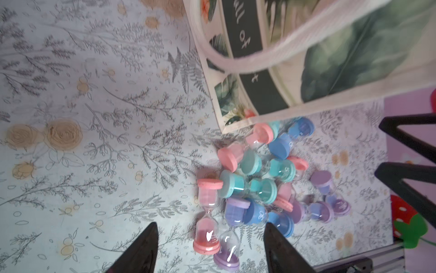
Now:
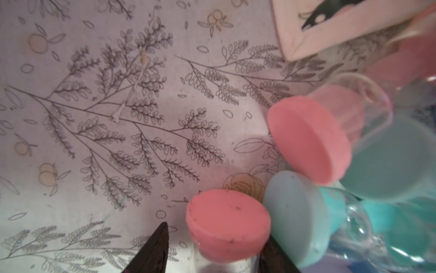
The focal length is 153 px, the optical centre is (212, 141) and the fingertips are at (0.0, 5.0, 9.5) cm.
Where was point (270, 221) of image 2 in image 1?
[221, 182]
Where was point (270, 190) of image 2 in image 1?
[221, 176]
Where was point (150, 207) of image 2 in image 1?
[177, 187]
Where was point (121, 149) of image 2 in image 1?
[168, 164]
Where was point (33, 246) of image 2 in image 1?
[127, 209]
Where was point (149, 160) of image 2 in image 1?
[178, 168]
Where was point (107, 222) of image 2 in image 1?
[160, 195]
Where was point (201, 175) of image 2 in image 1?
[196, 173]
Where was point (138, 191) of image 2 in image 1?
[173, 181]
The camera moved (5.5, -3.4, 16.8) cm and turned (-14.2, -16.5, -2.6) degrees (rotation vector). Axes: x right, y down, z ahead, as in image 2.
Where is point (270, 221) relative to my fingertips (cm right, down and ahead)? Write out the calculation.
Match in image 1: (221, 182)
Lens distortion: small
Corrected for the turn = (221, 182) rotated by (14.2, 16.5, 2.6) degrees = (265, 146)
Shift in y = 146 - 221 = -75 px
Pixels from centre = 146 - 141 = 5 px
Depth = (focal length * move down - pixels from centre * move ahead) / shift = (153 * (-3.4) - 5 * 16.8) / (-75) = (-520.2 - 84) / (-75) = -604.2 / (-75) = 8.1 cm
Right of the camera ≈ 3.1 cm
Down from the camera ≈ 3.9 cm
From the fingertips = (right, down, depth) - fingertips = (3.1, 3.9, 8.1) - (0.0, 5.0, 9.5) = (3.1, -1.1, -1.4) cm
Between the fingers? maybe
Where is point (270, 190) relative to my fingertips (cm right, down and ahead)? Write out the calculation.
Match in image 1: (221, 176)
Lens distortion: small
Corrected for the turn = (221, 176) rotated by (14.2, 16.5, 2.6) degrees = (266, 140)
Shift in y = 140 - 190 = -50 px
Pixels from centre = 140 - 141 = -1 px
Depth = (focal length * move down - pixels from centre * move ahead) / shift = (153 * (-3.4) - (-1) * 16.8) / (-50) = (-520.2 - (-16.8)) / (-50) = -503.4 / (-50) = 10.1 cm
Right of the camera = (x - centre x) * depth / focal length = (270 - 212) * 10.1 / 153 = 3.8 cm
Down from the camera = (y - centre y) * depth / focal length = (190 - 141) * 10.1 / 153 = 3.2 cm
From the fingertips = (right, down, depth) - fingertips = (3.8, 3.2, 10.1) - (0.0, 5.0, 9.5) = (3.8, -1.8, 0.6) cm
Between the fingers? maybe
